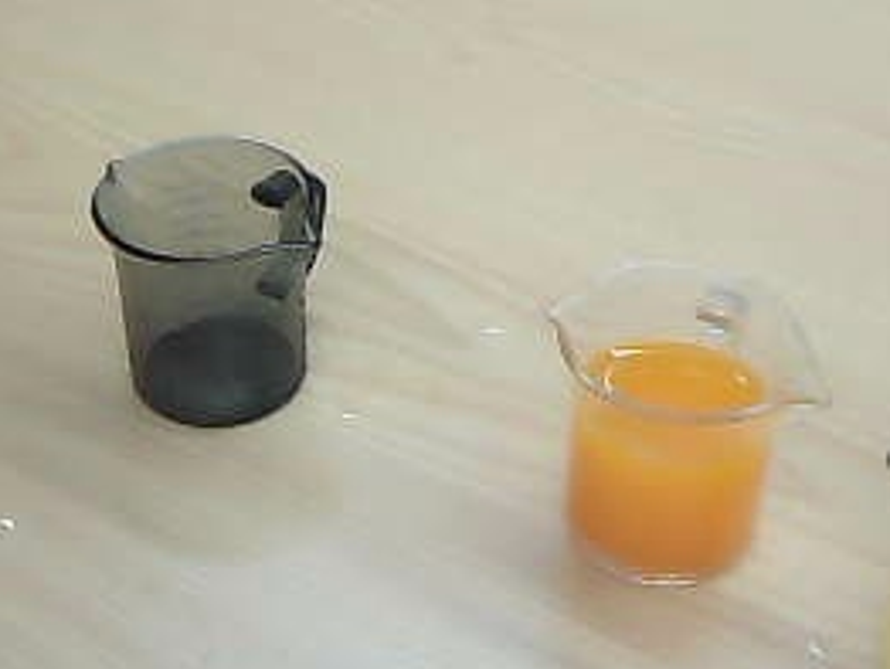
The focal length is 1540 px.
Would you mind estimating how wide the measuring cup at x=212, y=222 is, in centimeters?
I'd say 4.8 centimeters.
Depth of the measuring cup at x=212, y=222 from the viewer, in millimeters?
I'd say 444 millimeters.
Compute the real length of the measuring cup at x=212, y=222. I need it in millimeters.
81 millimeters or so.
